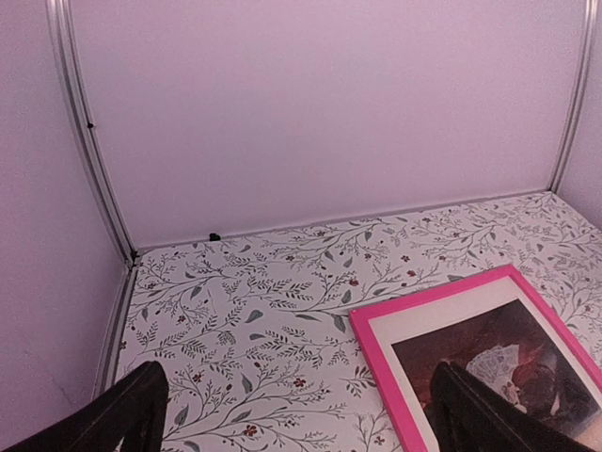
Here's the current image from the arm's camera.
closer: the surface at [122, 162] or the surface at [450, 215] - the surface at [122, 162]
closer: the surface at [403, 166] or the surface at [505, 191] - the surface at [403, 166]
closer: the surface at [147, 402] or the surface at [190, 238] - the surface at [147, 402]
